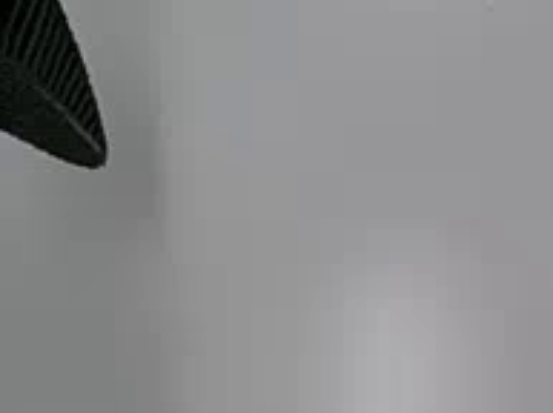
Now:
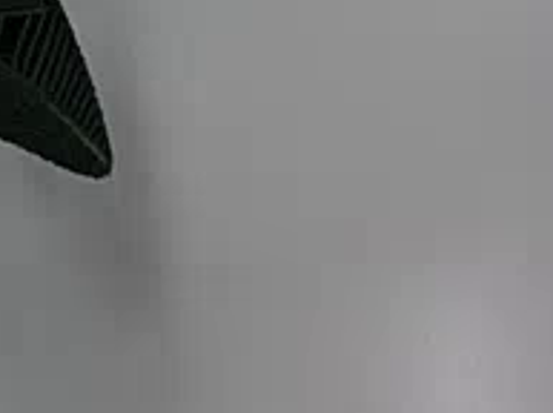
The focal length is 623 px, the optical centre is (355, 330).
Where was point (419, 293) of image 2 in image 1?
[346, 308]
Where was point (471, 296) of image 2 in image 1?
[391, 310]
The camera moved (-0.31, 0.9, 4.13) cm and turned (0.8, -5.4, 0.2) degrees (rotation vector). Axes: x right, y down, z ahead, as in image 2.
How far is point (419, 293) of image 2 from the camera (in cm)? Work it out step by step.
Match in image 1: (346, 308)
Lens distortion: small
With the camera's turn undone = (346, 308) rotated by (-0.8, 5.4, -0.2) degrees = (405, 317)
Parallax in y = 317 − 293 = 24 px
Pixels from centre = 317 − 330 = -13 px
Depth = (focal length × move down − pixels from centre × move ahead) / parallax = (623 × 0.9 − (-13) × 4.13) / 24 = (560.7 − (-53.69)) / 24 = 614.39 / 24 = 25.6 cm
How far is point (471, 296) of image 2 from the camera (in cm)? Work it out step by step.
Match in image 1: (391, 310)
Lens distortion: small
With the camera's turn undone = (391, 310) rotated by (-0.8, 5.4, -0.2) degrees = (450, 318)
Parallax in y = 318 − 296 = 22 px
Pixels from centre = 318 − 330 = -12 px
Depth = (focal length × move down − pixels from centre × move ahead) / parallax = (623 × 0.9 − (-12) × 4.13) / 22 = (560.7 − (-49.56)) / 22 = 610.26 / 22 = 27.7 cm
